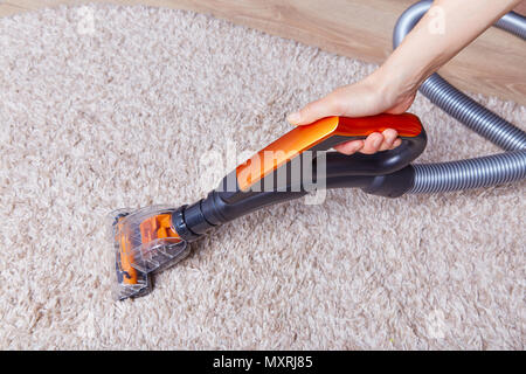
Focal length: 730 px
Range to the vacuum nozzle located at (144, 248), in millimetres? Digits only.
938
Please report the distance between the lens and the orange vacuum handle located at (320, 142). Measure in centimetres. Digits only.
80.5
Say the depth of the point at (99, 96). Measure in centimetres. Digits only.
115.9
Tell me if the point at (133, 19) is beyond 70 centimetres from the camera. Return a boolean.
True
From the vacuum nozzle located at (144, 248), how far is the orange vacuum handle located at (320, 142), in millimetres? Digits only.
285
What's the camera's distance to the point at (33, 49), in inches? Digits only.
47.7
